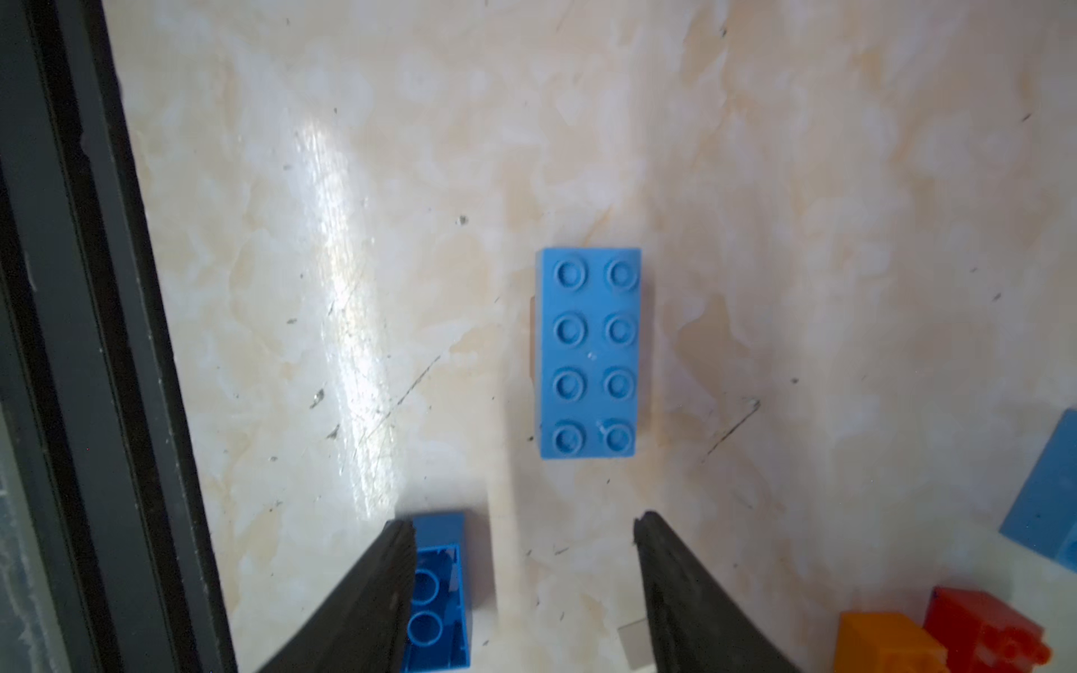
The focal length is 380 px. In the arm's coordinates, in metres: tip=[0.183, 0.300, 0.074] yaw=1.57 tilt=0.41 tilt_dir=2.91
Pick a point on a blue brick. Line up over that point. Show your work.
Blue brick: at (589, 281)
Where the gripper would land: (514, 444)
Gap right in the image ≈ 0.021 m
Gap up in the image ≈ 0.062 m
Image right, in the arm's axes = (cos(yaw), sin(yaw)) = (cos(1.57), sin(1.57)) = (0.001, 1.000)
Image up, in the arm's axes = (-sin(yaw), cos(yaw)) = (-1.000, 0.001)
Move = gap right × image right + gap up × image up = 0.021 × (0.001, 1.000) + 0.062 × (-1.000, 0.001) = (-0.062, 0.021) m
Goal = tip + move = (0.183, 0.300) + (-0.062, 0.021) = (0.121, 0.321) m
Distance to move = √((-0.062)² + 0.021²) = 0.065 m
Lined up to begin with (within 0.02 m)? 0.065 ≥ 0.02, so no
